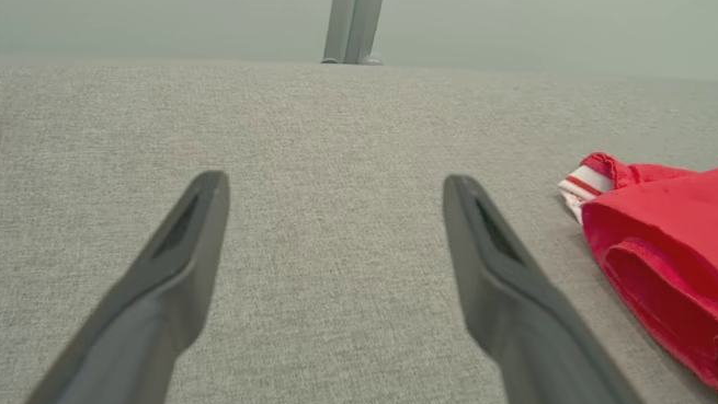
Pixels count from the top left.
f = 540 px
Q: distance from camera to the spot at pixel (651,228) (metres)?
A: 0.247
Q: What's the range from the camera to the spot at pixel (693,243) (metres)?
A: 0.242
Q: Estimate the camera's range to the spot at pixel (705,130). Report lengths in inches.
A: 17.5
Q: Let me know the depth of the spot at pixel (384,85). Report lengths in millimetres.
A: 403
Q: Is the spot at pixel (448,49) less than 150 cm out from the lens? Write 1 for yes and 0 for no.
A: 1
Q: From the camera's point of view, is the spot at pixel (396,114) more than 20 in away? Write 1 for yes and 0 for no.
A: 0
